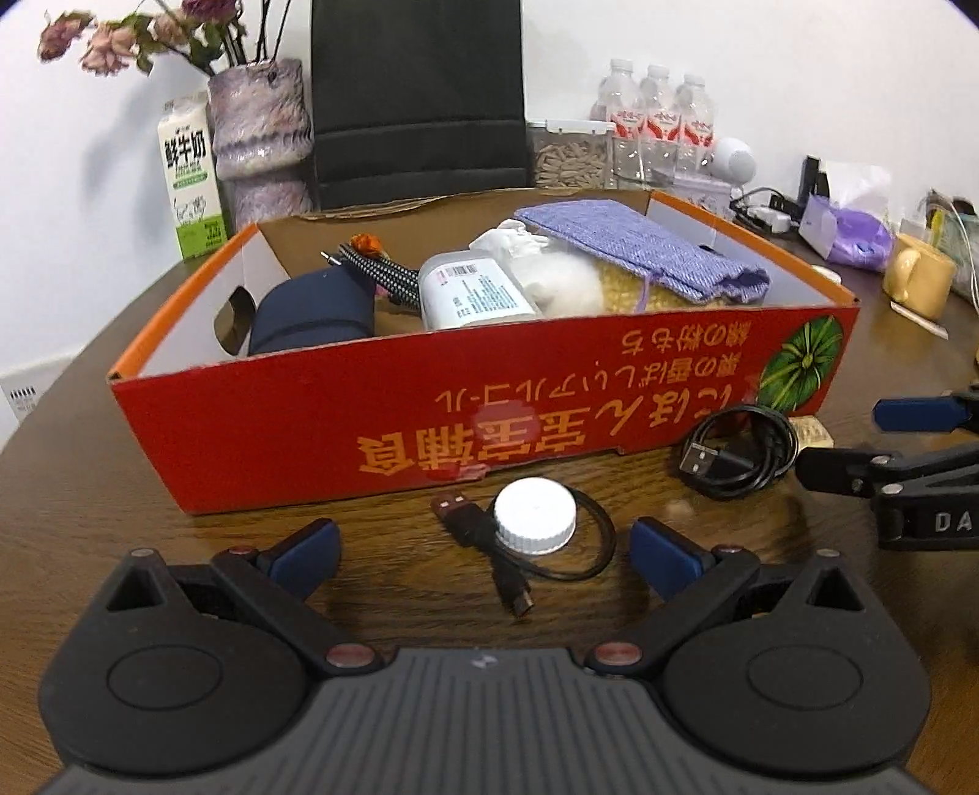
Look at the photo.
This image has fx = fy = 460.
> The red cardboard box at <375, 415> is the target. Which way does the purple cloth at <603, 227> have to move in the image to reach it, right or left? Return JSON.
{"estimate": "left"}
> Going by the image alone, is the red cardboard box at <375, 415> on the right or the left of the small white cap at <535, 512>? Return JSON.
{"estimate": "left"}
> To get the red cardboard box at <375, 415> over to the white bottle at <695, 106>, would it have to go right or left in the image? Return JSON.
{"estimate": "right"}
> In this wrist-camera image, is the white bottle farther from the camera than the small white cap at <535, 512> or closer to it? Return JSON.
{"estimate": "farther"}
> Would a robot that picked up the red cardboard box at <375, 415> and carried it to the white bottle need to move it farther from the camera or closer to the camera? Return JSON.
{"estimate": "farther"}
